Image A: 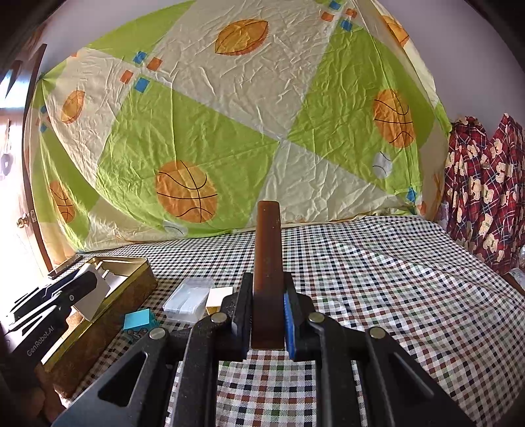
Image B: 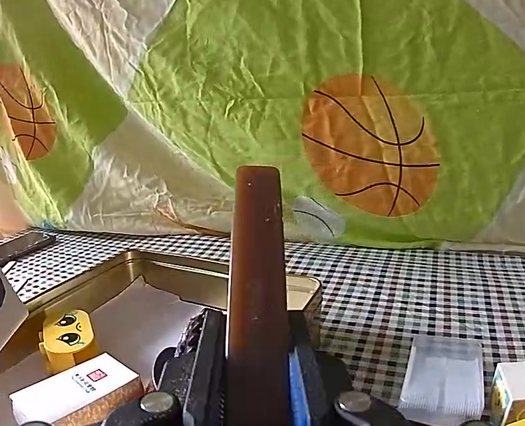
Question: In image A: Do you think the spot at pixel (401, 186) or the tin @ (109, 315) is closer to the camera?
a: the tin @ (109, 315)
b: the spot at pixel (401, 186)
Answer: a

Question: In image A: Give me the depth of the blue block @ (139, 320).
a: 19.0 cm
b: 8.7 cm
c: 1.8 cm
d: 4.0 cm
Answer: a

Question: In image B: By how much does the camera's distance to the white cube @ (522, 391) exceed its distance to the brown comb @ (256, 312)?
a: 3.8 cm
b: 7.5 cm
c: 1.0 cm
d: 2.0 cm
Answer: b

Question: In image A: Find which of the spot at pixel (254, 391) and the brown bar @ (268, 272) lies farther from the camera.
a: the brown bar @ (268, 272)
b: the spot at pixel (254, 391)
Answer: b

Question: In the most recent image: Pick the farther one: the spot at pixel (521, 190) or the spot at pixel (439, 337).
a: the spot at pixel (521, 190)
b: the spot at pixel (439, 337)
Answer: a

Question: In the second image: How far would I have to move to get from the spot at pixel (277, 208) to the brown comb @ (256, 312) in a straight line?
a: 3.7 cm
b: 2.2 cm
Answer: a

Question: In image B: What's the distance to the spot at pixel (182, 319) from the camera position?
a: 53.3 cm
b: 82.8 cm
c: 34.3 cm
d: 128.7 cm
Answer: c

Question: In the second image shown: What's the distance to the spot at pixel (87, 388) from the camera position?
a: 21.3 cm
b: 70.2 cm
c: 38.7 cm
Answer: a

